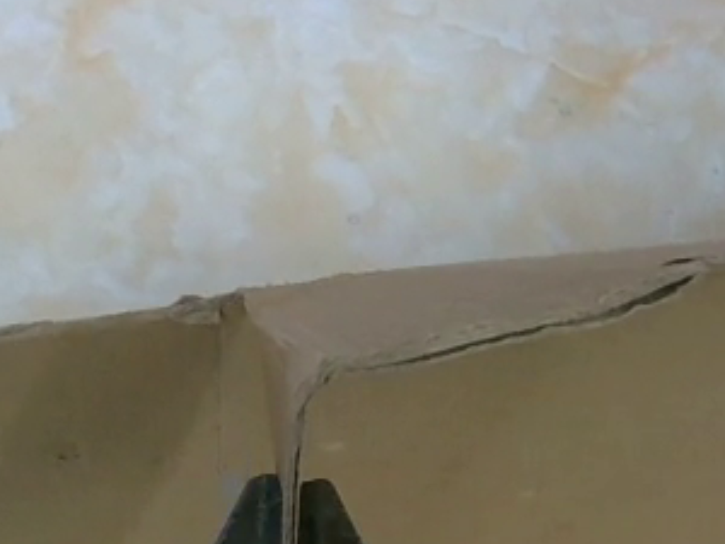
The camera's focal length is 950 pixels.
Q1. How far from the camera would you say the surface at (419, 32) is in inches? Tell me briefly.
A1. The surface at (419, 32) sits about 15.1in away.

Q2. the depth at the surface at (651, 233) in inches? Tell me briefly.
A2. The depth is 14.8in.

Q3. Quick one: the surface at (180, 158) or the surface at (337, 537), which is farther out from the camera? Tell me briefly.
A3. Farther: the surface at (180, 158)

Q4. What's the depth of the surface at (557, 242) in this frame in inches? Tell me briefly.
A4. Depth: 14.4in.

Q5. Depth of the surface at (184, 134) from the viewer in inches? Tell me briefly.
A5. Close to 13.6in.

